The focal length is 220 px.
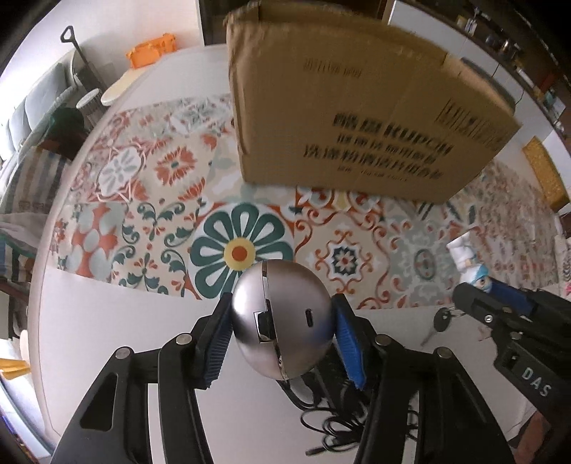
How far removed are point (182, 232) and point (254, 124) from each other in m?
0.118

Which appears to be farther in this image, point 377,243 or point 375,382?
point 377,243

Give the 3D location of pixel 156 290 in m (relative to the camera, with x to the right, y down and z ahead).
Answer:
(-0.112, 0.042, 0.169)

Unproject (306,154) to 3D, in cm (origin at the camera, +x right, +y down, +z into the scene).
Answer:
(1.8, -6.9, 16.0)

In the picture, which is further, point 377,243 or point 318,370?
point 377,243

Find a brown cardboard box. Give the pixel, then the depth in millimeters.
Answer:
[342,117], 124 millimeters

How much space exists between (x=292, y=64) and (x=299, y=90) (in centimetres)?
1.9

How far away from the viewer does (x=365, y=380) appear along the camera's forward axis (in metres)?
0.062

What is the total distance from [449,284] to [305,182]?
18.8 cm

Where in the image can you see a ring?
[455, 314]

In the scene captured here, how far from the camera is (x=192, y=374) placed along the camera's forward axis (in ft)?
0.205

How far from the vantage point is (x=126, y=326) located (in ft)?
0.505

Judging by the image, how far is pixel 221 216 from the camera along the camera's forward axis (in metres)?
0.196

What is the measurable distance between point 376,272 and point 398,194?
0.087 metres

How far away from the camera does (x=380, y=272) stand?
0.605 ft

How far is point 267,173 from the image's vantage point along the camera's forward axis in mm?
185

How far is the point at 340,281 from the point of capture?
0.592 ft

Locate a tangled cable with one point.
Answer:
(332, 403)

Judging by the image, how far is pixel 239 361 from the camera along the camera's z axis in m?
0.154
